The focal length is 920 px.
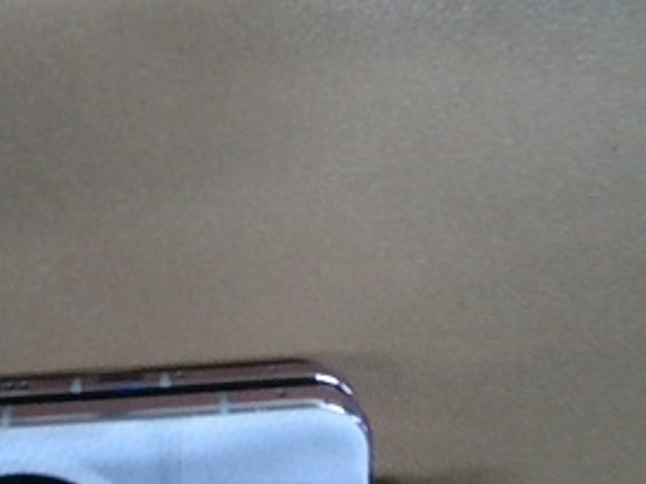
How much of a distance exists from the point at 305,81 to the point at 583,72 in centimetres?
4.1

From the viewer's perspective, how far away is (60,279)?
0.133m

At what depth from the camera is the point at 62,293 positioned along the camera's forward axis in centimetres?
13.3

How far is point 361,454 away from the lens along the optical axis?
13.3cm

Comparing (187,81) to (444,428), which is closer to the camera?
(187,81)

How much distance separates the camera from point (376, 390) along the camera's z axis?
0.146m

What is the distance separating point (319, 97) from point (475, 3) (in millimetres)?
26

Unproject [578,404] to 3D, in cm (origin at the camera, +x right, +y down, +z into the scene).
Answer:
(4.0, 2.5, 15.2)

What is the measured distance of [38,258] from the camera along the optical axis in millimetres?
131

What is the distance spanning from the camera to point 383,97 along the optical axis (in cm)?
13.3

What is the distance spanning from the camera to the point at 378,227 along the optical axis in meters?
0.139

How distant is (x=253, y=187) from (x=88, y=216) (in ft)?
0.081

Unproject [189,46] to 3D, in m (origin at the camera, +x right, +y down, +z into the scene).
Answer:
(-0.019, -0.028, 0.126)

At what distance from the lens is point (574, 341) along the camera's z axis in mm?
149

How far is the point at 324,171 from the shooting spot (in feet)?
0.442

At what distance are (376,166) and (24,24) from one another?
0.178 ft

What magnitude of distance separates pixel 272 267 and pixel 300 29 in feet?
0.116

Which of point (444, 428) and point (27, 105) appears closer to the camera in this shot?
point (27, 105)

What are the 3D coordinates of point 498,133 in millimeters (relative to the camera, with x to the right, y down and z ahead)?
(25, -16, 138)

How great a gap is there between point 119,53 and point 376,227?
0.150 feet

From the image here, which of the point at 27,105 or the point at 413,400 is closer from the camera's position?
the point at 27,105
